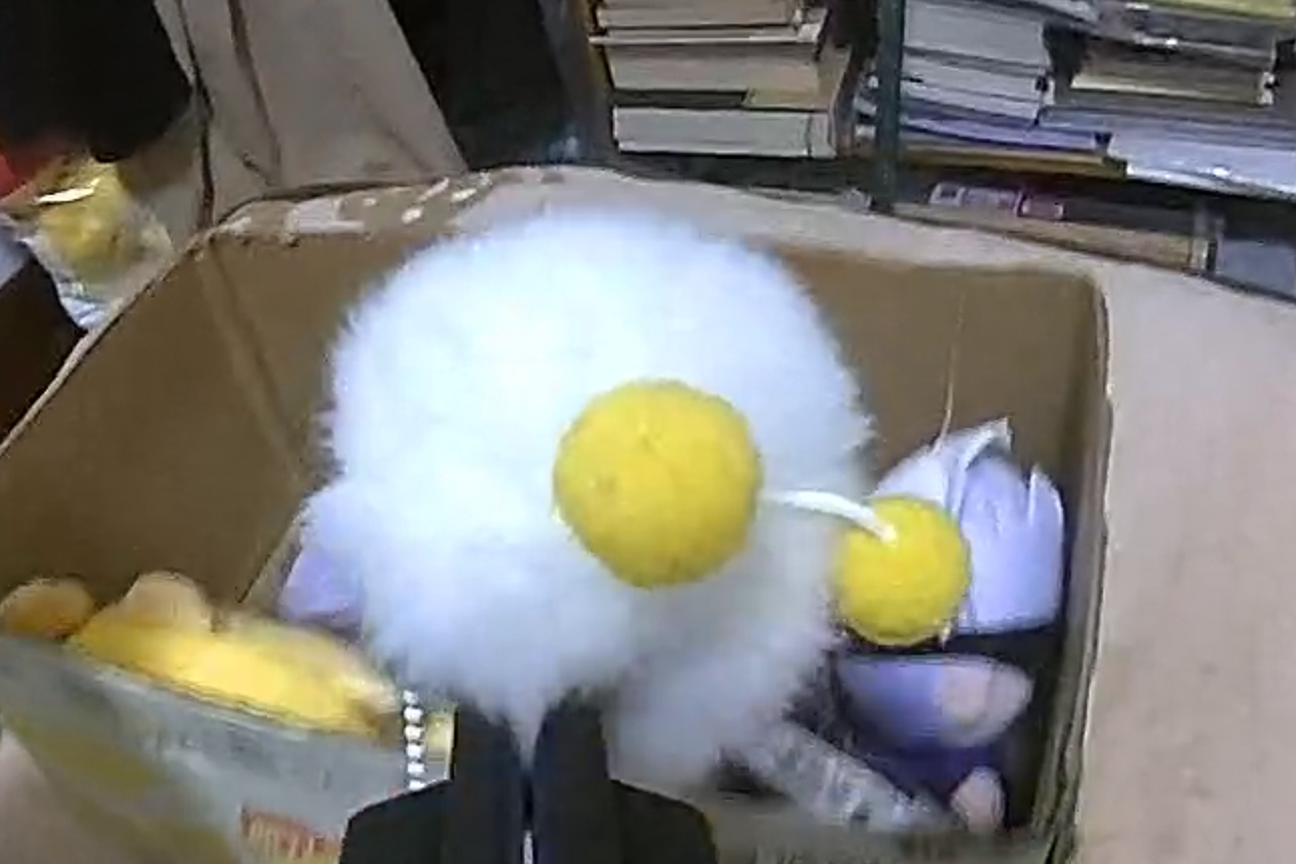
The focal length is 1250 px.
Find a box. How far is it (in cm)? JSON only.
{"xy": [173, 445], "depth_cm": 34.2}
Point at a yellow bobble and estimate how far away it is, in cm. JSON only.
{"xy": [652, 481], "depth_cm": 10.7}
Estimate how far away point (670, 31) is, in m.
1.047
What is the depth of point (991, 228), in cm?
103.9
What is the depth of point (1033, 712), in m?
0.227
